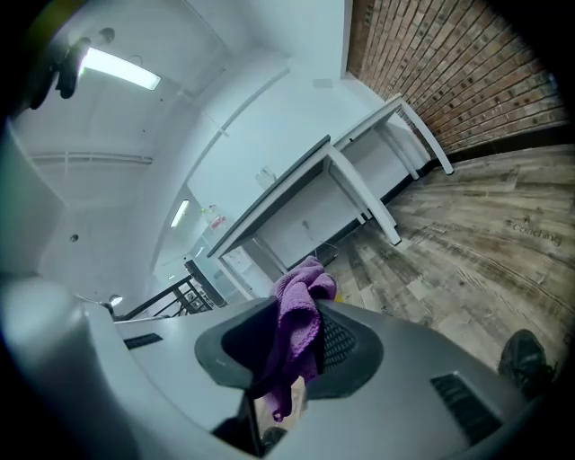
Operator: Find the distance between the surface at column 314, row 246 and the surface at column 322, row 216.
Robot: About 0.36 meters
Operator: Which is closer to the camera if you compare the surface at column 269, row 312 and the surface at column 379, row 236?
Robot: The surface at column 269, row 312
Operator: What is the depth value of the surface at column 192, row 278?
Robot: About 2.14 meters
